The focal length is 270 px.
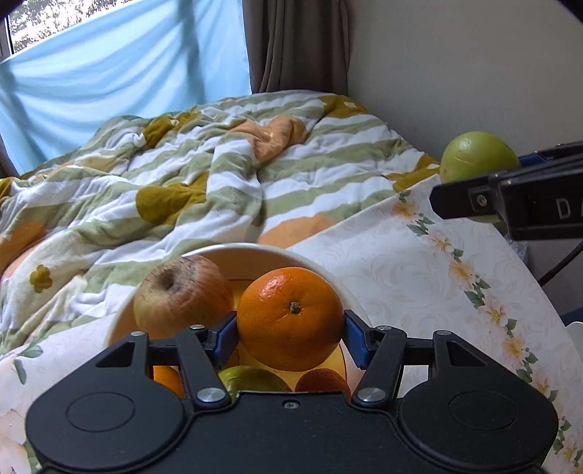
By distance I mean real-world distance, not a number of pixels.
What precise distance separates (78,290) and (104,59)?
3.461 feet

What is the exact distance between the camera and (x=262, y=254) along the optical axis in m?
0.214

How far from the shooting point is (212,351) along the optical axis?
98mm

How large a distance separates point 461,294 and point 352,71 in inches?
45.88

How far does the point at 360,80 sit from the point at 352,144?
1.824 feet

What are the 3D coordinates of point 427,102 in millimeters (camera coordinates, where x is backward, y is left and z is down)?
(-731, -462, -516)

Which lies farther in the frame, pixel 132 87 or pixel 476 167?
pixel 132 87

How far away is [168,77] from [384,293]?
1.302m

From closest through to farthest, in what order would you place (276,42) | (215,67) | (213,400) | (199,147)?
(213,400) < (199,147) < (276,42) < (215,67)

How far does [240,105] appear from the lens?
0.900 m

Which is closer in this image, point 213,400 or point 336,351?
point 213,400

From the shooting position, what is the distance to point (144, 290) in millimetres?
161

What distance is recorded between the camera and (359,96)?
3.429 feet

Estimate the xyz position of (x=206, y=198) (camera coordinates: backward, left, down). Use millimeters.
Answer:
(-495, 164, -108)

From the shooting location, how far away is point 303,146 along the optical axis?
0.714 meters

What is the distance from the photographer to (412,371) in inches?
7.11

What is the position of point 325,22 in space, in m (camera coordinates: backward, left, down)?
(-0.874, -0.153, -1.036)

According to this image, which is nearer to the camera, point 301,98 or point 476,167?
point 476,167

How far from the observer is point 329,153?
2.261ft

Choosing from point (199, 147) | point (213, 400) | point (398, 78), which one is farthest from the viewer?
point (398, 78)

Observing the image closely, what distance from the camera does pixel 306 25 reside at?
2.888 ft

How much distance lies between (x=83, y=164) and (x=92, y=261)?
1.295 feet

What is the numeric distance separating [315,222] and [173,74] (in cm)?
109.0
